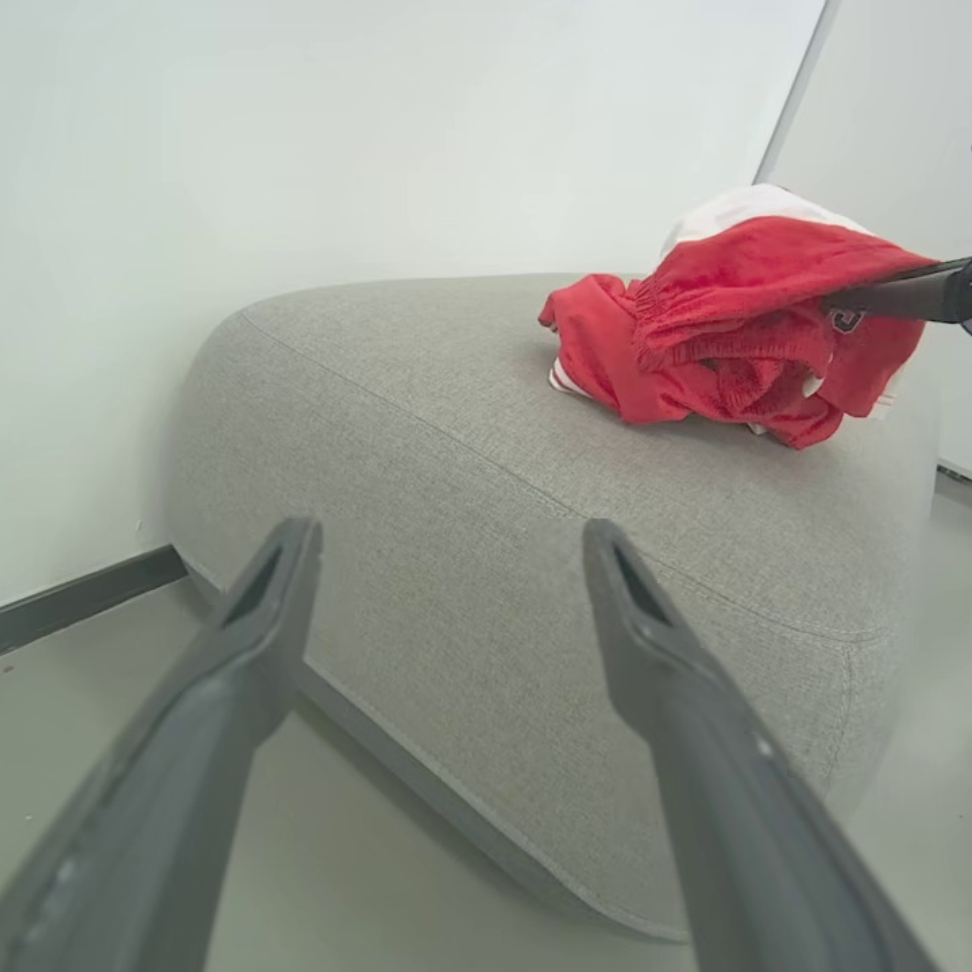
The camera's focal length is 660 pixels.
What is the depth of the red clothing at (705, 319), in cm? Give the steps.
Actual span ≈ 23.1 cm
Edges: (549, 296), (913, 350)
Apparent span = √((913 − 549)² + (350 − 296)²) = 368 px
Distance = focal length × actual span ÷ apparent span = 660 × 23.1 ÷ 368 = 41.4 cm
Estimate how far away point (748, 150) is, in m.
1.434
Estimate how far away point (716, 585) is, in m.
0.354
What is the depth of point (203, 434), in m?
0.523
